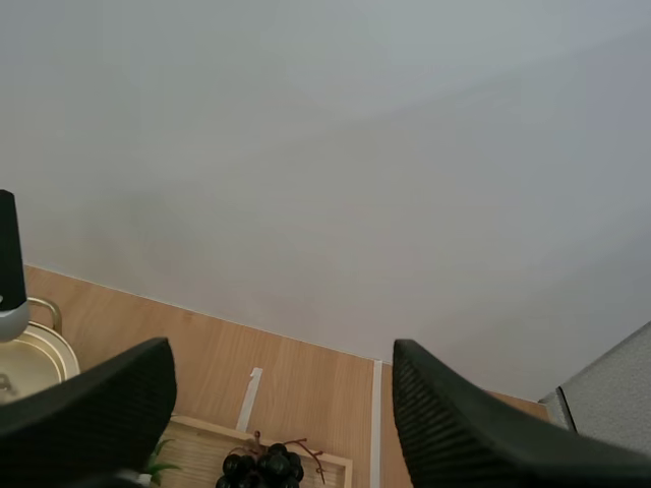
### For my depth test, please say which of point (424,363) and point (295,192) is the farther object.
point (295,192)

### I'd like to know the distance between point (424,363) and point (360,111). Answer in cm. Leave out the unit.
27.4

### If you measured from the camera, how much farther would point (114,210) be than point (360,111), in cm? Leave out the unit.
11.4

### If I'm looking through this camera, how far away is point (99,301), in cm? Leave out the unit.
52.0

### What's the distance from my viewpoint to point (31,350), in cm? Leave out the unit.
38.9

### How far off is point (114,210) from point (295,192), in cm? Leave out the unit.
21.5

